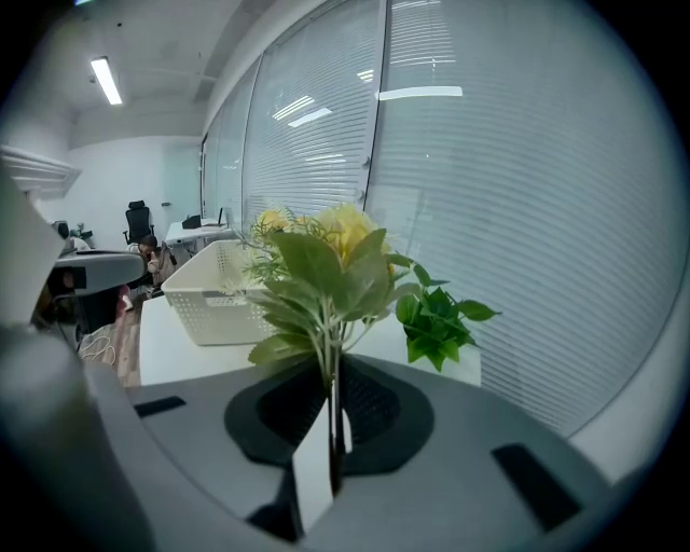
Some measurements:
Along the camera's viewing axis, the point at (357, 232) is 11.4 centimeters out.
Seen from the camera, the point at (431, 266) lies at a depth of 40.7 centimeters.
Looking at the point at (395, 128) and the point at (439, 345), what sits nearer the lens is the point at (439, 345).
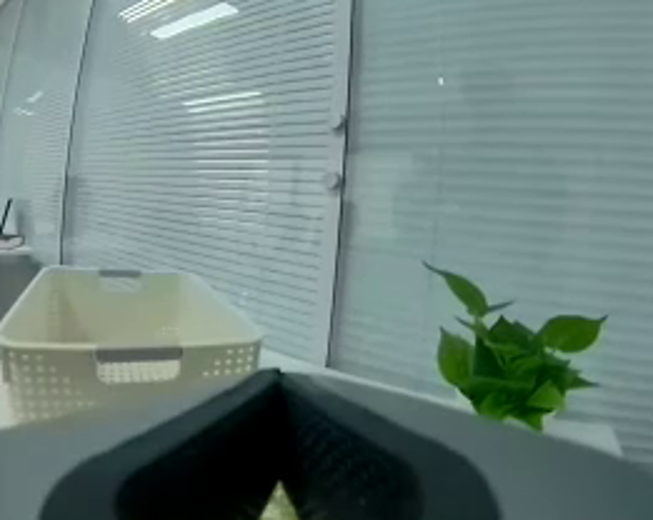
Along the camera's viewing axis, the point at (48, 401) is 27.4 centimeters out.
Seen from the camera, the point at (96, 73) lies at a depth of 106.0 centimeters.
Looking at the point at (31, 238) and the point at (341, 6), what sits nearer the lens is the point at (341, 6).
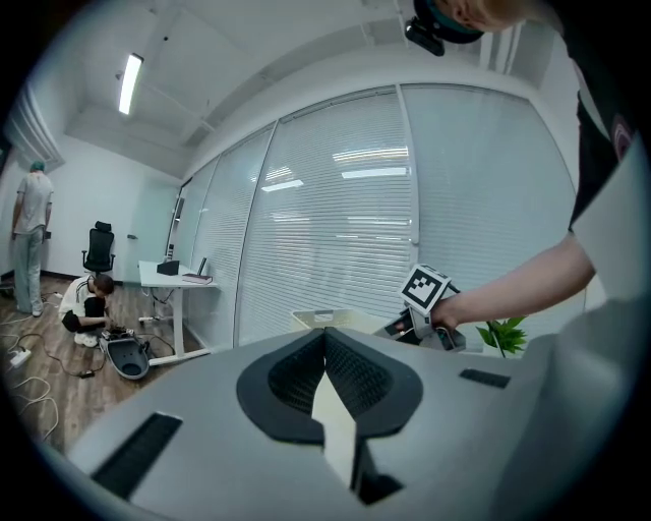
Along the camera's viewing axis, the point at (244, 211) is 113.4 centimeters out.
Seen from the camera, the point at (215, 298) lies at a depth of 119.9 centimeters.
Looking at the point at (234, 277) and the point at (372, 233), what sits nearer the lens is the point at (372, 233).
